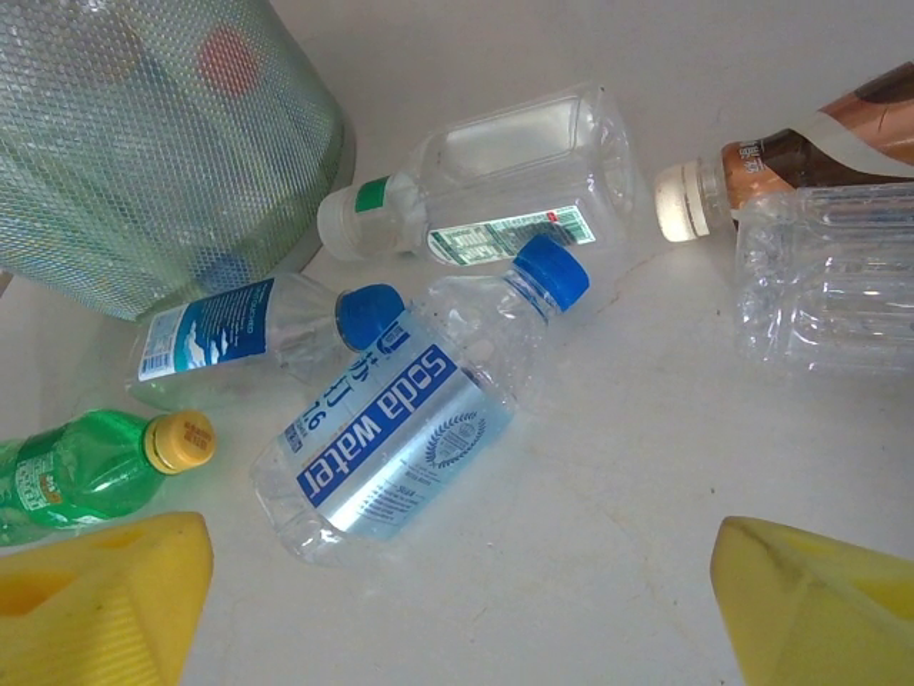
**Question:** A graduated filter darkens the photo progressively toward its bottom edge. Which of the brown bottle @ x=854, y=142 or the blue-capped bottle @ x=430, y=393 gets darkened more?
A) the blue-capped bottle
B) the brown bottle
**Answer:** A

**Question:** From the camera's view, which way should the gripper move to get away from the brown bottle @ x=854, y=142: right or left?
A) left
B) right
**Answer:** A

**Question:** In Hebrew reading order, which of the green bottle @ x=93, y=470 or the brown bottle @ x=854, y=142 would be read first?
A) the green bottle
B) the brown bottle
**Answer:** B

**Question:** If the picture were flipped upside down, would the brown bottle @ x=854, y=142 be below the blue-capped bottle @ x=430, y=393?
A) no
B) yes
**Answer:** B

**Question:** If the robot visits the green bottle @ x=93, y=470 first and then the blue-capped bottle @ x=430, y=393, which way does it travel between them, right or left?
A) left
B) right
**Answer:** B

